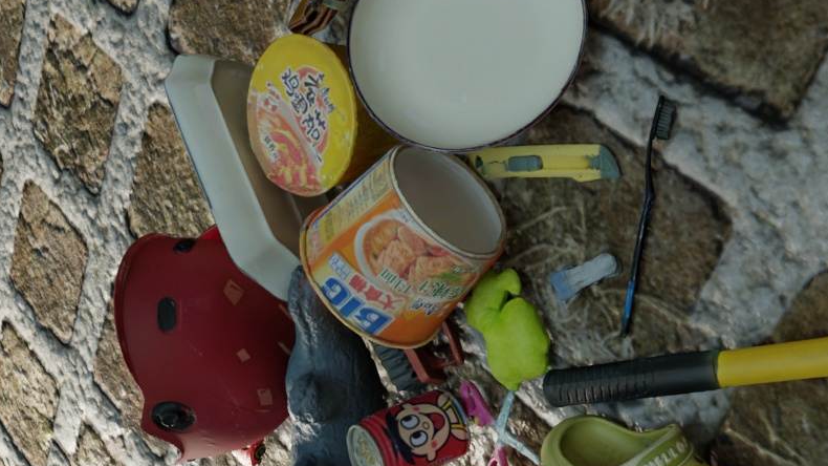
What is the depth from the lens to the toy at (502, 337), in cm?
81.1
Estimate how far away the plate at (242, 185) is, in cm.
90.2
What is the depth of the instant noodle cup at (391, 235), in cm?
79.5
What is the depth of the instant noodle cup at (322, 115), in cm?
85.2
